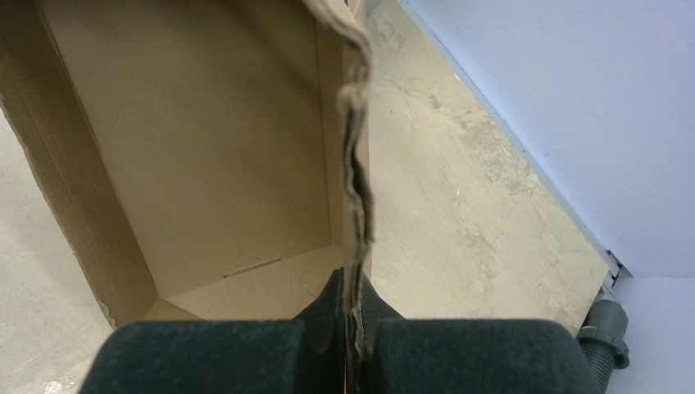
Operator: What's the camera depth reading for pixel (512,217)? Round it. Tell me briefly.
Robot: Relative to the camera, pixel (512,217) sits at a depth of 0.53 metres.
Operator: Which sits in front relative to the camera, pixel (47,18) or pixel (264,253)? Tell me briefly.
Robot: Of pixel (47,18) and pixel (264,253), the shallower in depth is pixel (47,18).
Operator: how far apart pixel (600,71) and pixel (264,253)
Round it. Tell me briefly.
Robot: Straight-line distance, pixel (600,71) to pixel (264,253): 0.47 metres.
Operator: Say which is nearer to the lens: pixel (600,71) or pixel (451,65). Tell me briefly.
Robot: Comparing how far pixel (600,71) and pixel (451,65) are from the camera, the nearer is pixel (600,71).
